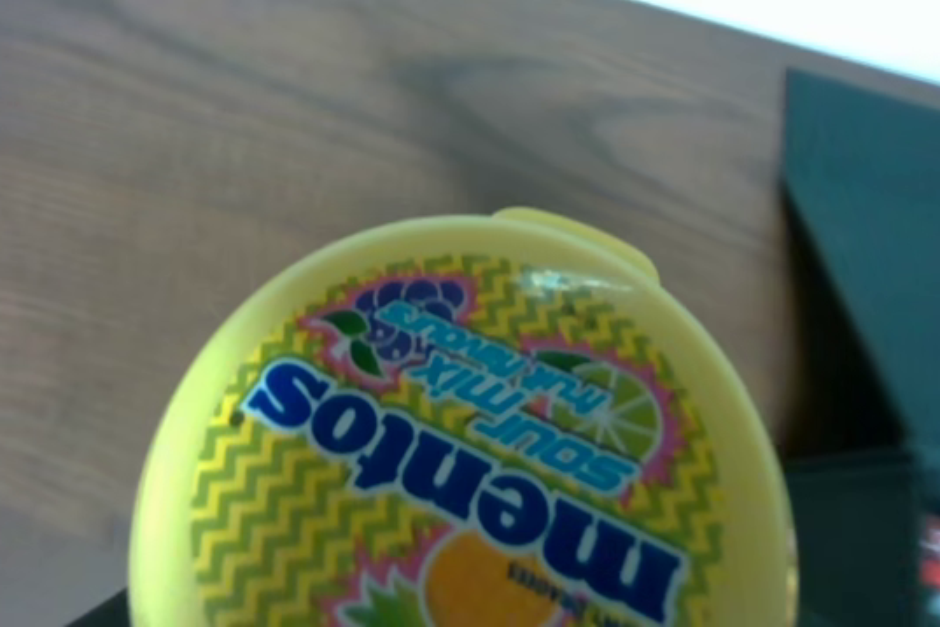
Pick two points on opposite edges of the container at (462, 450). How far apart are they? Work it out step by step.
Actual size ≈ 6.7 cm
Edges: (163, 417), (757, 417)
Size in the image = 757 − 163 = 594 px
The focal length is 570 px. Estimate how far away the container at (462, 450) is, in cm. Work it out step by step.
Distance from the camera = focal length × actual size ÷ size in the image = 570 × 6.7 ÷ 594 = 6.4 cm
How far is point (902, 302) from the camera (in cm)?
24.4
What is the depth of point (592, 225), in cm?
28.7
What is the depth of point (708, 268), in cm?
28.7
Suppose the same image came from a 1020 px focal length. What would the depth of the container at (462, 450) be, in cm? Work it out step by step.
Distance from the camera = focal length × actual size ÷ size in the image = 1020 × 6.7 ÷ 594 = 11.5 cm
